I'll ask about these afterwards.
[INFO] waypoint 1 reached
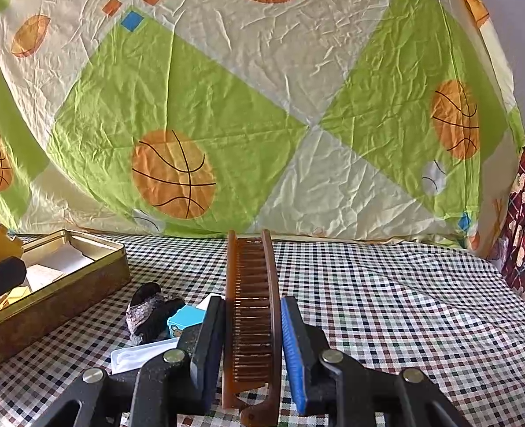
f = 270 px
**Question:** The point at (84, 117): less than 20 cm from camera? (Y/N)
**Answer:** N

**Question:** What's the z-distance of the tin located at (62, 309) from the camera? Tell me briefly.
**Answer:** Roughly 23.1 cm from the viewpoint.

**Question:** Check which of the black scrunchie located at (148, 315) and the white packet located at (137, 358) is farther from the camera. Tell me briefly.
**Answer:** My answer is the black scrunchie.

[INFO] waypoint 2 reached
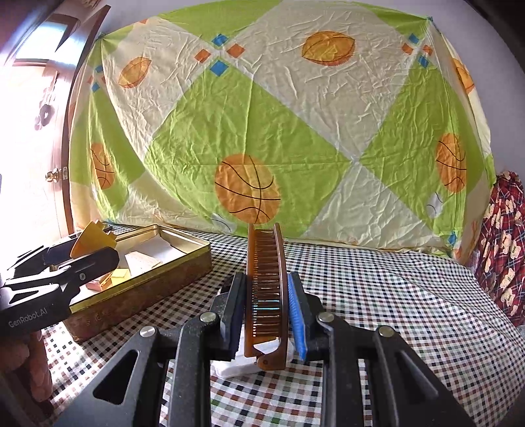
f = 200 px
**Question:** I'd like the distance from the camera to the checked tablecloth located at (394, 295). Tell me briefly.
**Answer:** The checked tablecloth located at (394, 295) sits about 27.8 cm away.

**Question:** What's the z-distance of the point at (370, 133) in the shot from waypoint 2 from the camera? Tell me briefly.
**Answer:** 37.2 cm.

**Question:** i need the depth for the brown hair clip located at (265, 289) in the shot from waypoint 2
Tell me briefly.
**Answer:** I'd estimate 11.3 cm.

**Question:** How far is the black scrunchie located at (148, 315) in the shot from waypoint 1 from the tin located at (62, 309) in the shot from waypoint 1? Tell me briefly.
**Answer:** Just about 11.8 cm.

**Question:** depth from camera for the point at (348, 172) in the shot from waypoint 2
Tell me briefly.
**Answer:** I'd say 40.4 cm.

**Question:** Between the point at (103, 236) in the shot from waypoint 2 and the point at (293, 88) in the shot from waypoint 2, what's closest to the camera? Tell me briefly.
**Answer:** The point at (103, 236) in the shot from waypoint 2 is the nearer one.

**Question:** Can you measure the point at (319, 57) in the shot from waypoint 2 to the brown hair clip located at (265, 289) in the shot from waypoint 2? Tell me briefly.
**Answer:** About 50.4 cm.

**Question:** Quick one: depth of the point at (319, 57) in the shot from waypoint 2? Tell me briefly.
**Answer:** About 33.6 cm.

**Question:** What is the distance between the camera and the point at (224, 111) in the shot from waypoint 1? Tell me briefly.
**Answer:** It's 42.1 cm away.

